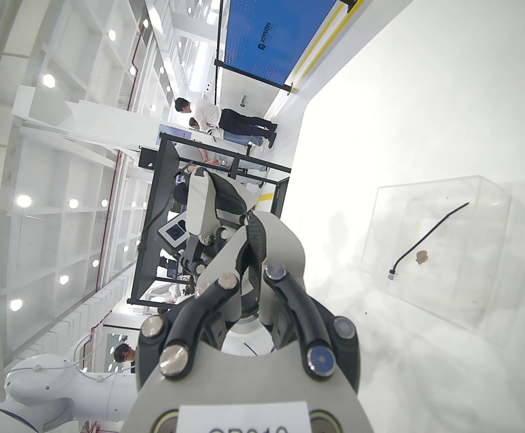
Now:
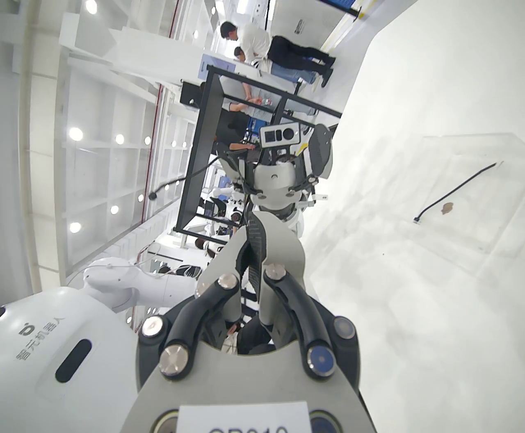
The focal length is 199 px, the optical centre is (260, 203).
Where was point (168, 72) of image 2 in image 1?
[126, 140]
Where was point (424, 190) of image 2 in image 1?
[391, 238]
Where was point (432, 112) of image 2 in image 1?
[379, 160]
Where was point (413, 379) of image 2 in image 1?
out of view
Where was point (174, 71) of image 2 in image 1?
[132, 138]
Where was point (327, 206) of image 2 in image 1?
hidden
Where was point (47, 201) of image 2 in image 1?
out of view
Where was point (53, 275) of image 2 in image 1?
out of view
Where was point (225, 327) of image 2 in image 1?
on the gripper
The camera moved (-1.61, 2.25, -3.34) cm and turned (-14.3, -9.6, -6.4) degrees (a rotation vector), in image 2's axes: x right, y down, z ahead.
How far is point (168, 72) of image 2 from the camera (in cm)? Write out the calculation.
In image 1: (126, 140)
Lens distortion: small
With the camera's turn undone = (126, 140) rotated by (14.3, 9.6, 6.4) degrees = (168, 75)
Disparity in y = 75 − 72 = 3 px, too small to triangulate
Depth by eye ≈ 266.9 cm
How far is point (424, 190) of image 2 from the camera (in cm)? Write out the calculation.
In image 1: (391, 238)
Lens distortion: too large to triangulate
Depth by eye ≈ 23.6 cm
